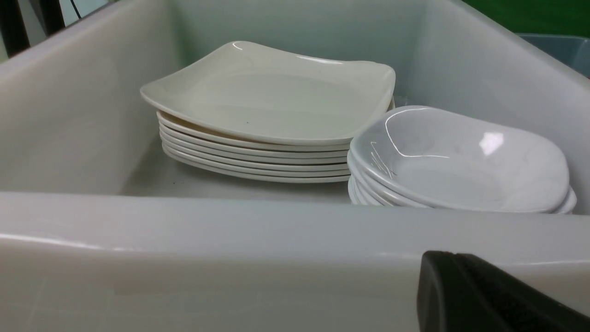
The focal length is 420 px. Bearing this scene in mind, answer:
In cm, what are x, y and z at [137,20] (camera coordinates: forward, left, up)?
(44.3, 16.9, 16.0)

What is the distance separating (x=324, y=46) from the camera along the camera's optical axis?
1.934 feet

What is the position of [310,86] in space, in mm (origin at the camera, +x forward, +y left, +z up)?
(514, -18, 105)

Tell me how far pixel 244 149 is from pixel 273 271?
0.784ft

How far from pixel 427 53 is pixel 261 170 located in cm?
31.3

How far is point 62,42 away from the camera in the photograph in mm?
321

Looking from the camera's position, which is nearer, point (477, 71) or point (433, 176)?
point (433, 176)

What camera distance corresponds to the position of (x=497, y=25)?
422 mm

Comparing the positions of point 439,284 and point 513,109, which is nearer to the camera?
point 439,284

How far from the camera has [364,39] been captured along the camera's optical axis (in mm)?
585

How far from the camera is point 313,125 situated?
0.438 metres

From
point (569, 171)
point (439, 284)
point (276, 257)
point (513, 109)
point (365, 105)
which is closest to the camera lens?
point (439, 284)

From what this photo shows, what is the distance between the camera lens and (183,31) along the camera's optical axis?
57.2cm

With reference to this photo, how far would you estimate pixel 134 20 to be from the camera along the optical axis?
43.8cm

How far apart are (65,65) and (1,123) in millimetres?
83

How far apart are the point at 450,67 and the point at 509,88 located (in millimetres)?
137

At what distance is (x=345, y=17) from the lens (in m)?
0.569

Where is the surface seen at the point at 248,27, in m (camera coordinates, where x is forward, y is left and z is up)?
(0.574, 0.066, 0.197)

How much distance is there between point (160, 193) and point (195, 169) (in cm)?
4.8

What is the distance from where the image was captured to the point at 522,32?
62.8cm

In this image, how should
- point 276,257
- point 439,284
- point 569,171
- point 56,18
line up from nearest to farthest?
1. point 439,284
2. point 276,257
3. point 569,171
4. point 56,18

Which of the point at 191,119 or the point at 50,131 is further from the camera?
the point at 191,119

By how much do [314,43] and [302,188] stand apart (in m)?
0.268
